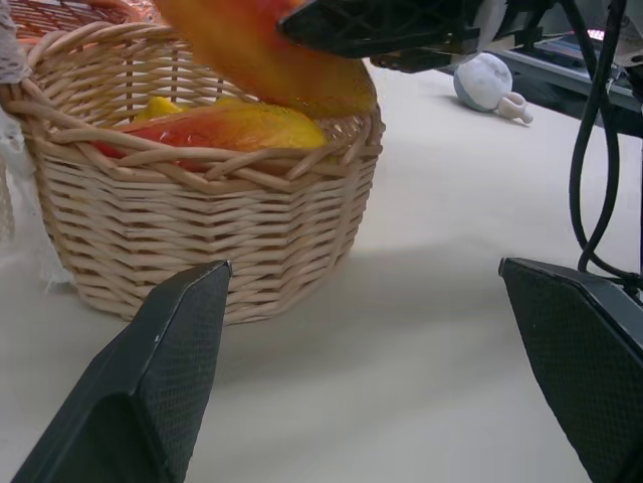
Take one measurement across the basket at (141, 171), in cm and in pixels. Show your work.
Real size ~ 15.6 cm
Edge pixels: (21, 123), (346, 253)
Size in pixels = sqrt((346 - 21)**2 + (253 - 123)**2) = 350 px
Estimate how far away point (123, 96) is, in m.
0.25
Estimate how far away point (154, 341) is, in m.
0.06
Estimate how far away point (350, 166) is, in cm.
17.8
